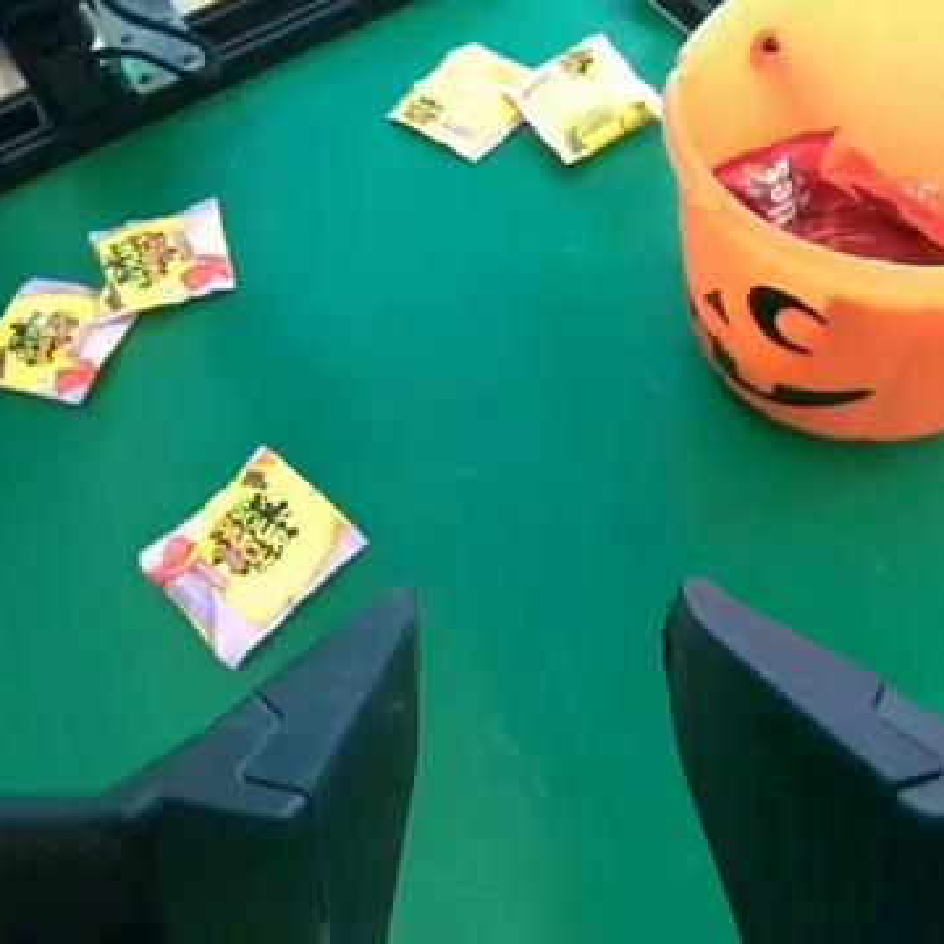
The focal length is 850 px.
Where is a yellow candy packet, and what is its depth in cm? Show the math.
Position in the image: (255, 551)
Edges: (185, 614), (314, 491)
Apparent size = √((314 − 185)² + (614 − 491)²) = 178 px
Actual size ≈ 8.1 cm
Distance from the camera = focal length × actual size / apparent size = 850 × 8.1 / 178 = 38.7 cm
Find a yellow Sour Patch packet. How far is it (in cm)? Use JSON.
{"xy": [460, 108], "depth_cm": 52.9}
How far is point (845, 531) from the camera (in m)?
0.36
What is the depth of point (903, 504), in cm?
36.2
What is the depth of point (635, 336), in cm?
42.7
